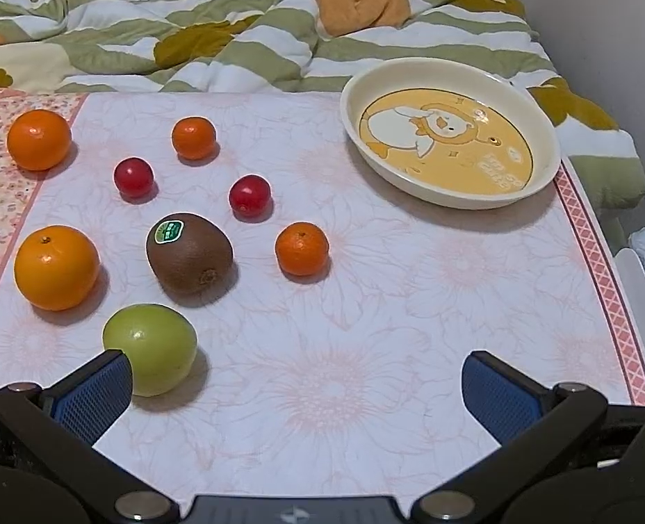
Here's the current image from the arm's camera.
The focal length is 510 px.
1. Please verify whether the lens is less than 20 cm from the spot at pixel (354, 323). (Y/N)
N
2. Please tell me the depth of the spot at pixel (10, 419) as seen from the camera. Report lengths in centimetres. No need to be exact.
7 cm
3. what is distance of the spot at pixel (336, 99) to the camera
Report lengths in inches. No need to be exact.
19 in
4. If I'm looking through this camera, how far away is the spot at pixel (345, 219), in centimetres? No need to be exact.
40 cm
